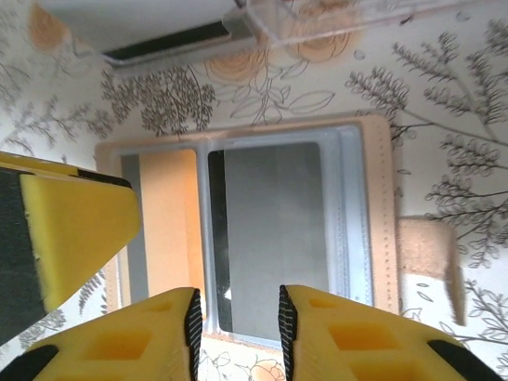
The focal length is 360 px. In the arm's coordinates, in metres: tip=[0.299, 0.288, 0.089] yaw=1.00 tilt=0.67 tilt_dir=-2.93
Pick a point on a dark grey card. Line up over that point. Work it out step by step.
Dark grey card: pixel (275, 230)
Going straight down, the gripper lands at: (316, 250)
Error right in the picture ≈ -0.019 m
Error up in the picture ≈ 0.007 m
Picture right, in the arm's axes = (cos(yaw), sin(yaw)) = (cos(1.00), sin(1.00)) = (0.540, 0.841)
Picture up, in the arm's axes = (-sin(yaw), cos(yaw)) = (-0.841, 0.540)
Move = error right × picture right + error up × picture up = -0.019 × (0.540, 0.841) + 0.007 × (-0.841, 0.540) = (-0.016, -0.012) m
Goal = tip + move = (0.299, 0.288) + (-0.016, -0.012) = (0.283, 0.276) m
Length of the move = √((-0.016)² + (-0.012)²) = 0.02000 m
Lined up already (within 0.02 m)? 0.02000 ≥ 0.02, so no
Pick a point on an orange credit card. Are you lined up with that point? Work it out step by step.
Orange credit card: pixel (169, 221)
Going straight down, the gripper lands at: (316, 250)
Error right in the picture ≈ -0.076 m
Error up in the picture ≈ 0.009 m
Picture right, in the arm's axes = (cos(yaw), sin(yaw)) = (cos(1.00), sin(1.00)) = (0.540, 0.841)
Picture up, in the arm's axes = (-sin(yaw), cos(yaw)) = (-0.841, 0.540)
Move = error right × picture right + error up × picture up = -0.076 × (0.540, 0.841) + 0.009 × (-0.841, 0.540) = (-0.049, -0.059) m
Goal = tip + move = (0.299, 0.288) + (-0.049, -0.059) = (0.250, 0.229) m
Length of the move = √((-0.049)² + (-0.059)²) = 0.077 m
Lined up (within 0.02 m)? 0.077 ≥ 0.02, so no
